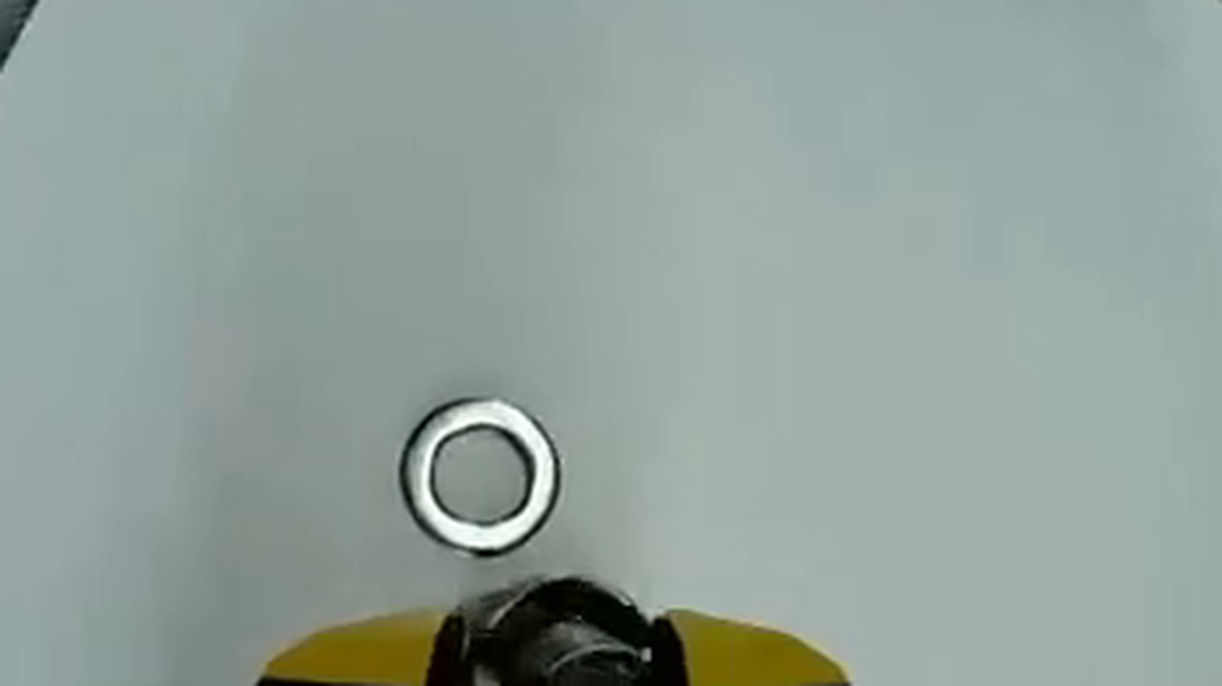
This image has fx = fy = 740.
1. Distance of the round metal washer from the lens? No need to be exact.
~7 inches.
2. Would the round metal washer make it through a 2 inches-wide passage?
Yes.
